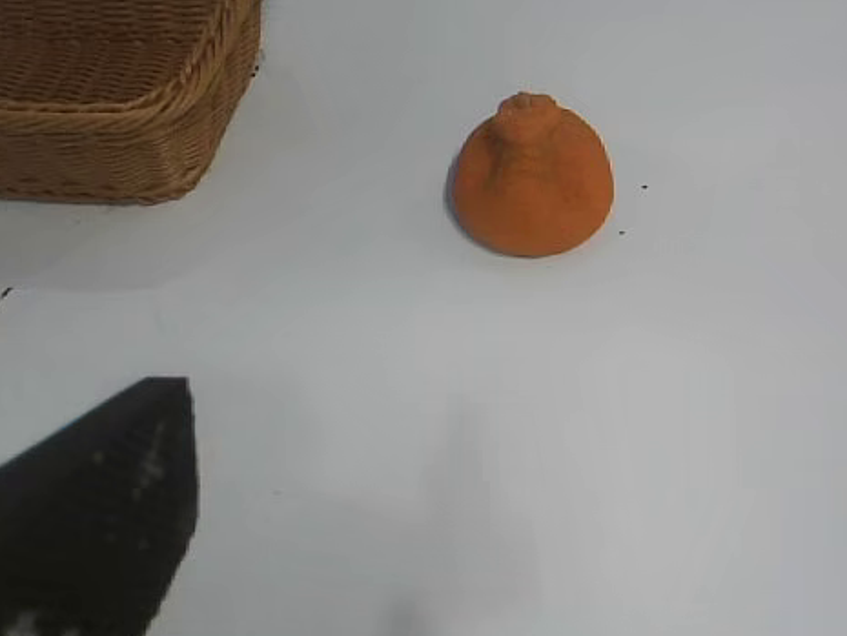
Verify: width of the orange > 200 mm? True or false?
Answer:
False.
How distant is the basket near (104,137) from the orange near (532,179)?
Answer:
~198 mm.
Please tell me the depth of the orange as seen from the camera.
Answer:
~448 mm.
